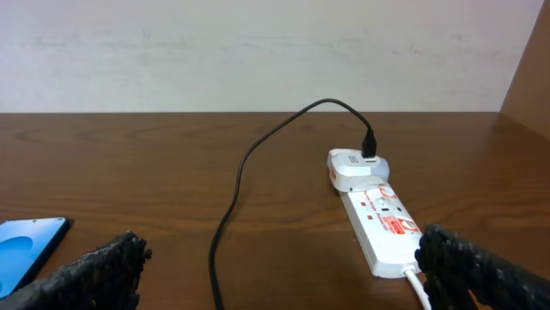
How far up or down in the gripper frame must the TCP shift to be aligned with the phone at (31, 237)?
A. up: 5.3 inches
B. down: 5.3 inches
B.

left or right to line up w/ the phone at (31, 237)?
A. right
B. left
B.

